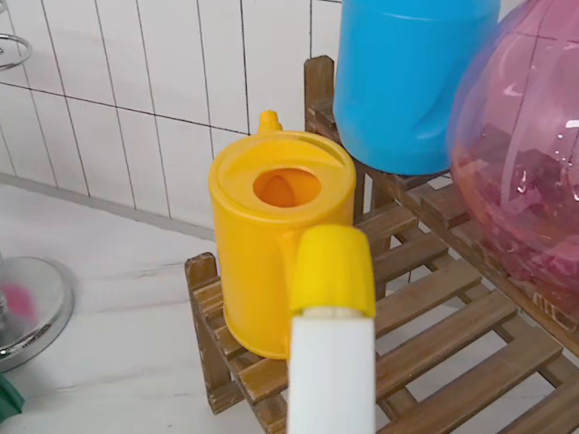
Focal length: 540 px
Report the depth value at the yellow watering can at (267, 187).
0.344 m
